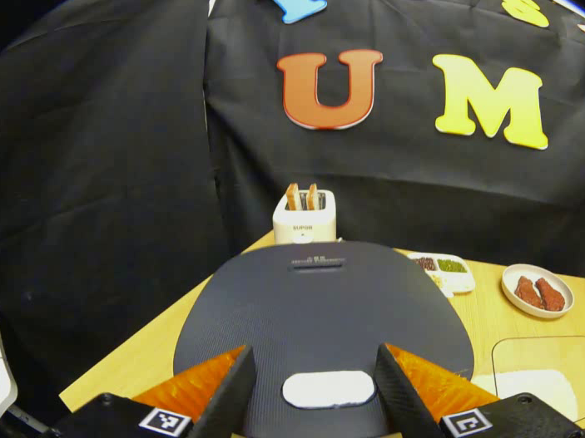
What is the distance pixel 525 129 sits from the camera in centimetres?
48.4

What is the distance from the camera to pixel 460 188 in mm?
624

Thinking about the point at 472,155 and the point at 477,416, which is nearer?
the point at 477,416

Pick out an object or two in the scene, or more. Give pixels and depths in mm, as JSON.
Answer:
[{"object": "button", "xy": [328, 390], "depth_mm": 113}, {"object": "rice cooker", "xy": [323, 320], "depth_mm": 171}]

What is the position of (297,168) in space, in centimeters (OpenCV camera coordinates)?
(1.2, -17.7, 80.1)

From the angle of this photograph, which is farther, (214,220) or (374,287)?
(214,220)

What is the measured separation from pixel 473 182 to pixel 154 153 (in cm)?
93.4

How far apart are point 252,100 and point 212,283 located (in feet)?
2.412

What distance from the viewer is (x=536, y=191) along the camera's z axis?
51.3 centimetres

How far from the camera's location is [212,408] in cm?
7.3

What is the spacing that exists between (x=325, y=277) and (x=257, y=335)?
89 millimetres

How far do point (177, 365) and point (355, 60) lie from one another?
0.840 meters

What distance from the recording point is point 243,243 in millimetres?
973

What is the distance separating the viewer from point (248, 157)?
2.779 feet

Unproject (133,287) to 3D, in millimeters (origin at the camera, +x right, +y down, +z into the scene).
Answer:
(-544, 236, 752)

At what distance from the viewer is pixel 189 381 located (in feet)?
0.311

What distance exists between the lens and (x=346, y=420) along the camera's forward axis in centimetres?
9.3

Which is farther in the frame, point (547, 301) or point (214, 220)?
point (214, 220)
